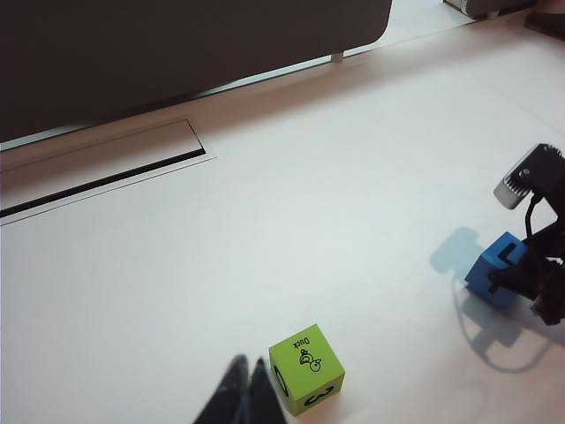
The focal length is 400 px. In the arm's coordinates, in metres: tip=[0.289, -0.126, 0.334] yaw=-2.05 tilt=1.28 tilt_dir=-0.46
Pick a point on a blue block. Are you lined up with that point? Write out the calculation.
Blue block: at (496, 268)
Where the gripper would land if lowered straight down: below the picture
Gap right in the picture ≈ 0.210 m
Gap up in the picture ≈ 0.214 m
Picture right, in the arm's axes = (cos(yaw), sin(yaw)) = (cos(-2.05), sin(-2.05)) = (-0.461, -0.887)
Picture up, in the arm's axes = (-sin(yaw), cos(yaw)) = (0.887, -0.461)
Move = gap right × picture right + gap up × picture up = 0.210 × (-0.461, -0.887) + 0.214 × (0.887, -0.461) = (0.093, -0.285) m
Goal = tip + move = (0.289, -0.126) + (0.093, -0.285) = (0.382, -0.411) m
Length of the move = √(0.093² + (-0.285)²) = 0.300 m
Lined up (within 0.02 m)? 0.300 ≥ 0.02, so no
